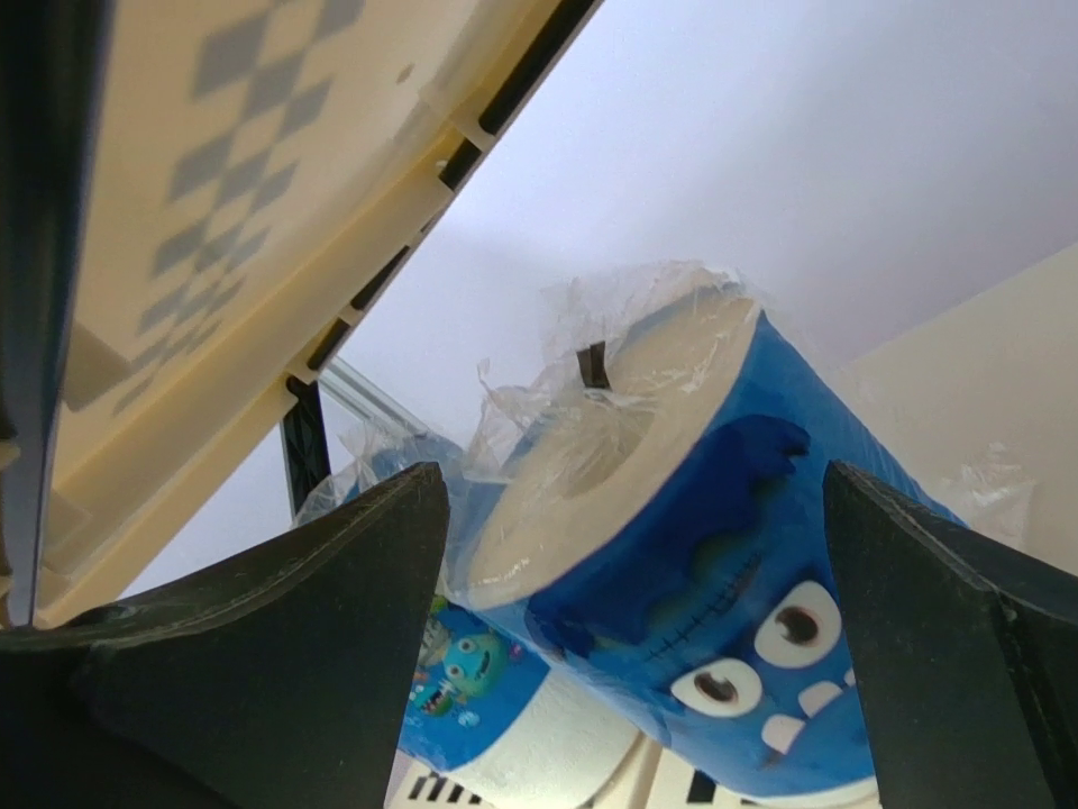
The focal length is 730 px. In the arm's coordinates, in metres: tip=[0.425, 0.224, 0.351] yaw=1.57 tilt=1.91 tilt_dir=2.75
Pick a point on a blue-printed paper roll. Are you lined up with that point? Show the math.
Blue-printed paper roll: pixel (646, 563)
Going straight down, the gripper lands at: (642, 495)
Offset right in the picture ≈ -0.009 m
Offset up in the picture ≈ -0.005 m
Picture right, in the arm's axes = (cos(yaw), sin(yaw)) = (cos(1.57), sin(1.57)) = (0.001, 1.000)
Picture up, in the arm's axes = (-sin(yaw), cos(yaw)) = (-1.000, 0.001)
Move = offset right × picture right + offset up × picture up = -0.009 × (0.001, 1.000) + (-0.005) × (-1.000, 0.001) = (0.005, -0.009) m
New position = tip + move = (0.425, 0.224) + (0.005, -0.009) = (0.430, 0.215) m
Length of the move = √(0.005² + (-0.009)²) = 0.010 m
Lined up (within 0.02 m)? 0.010 < 0.02, so yes
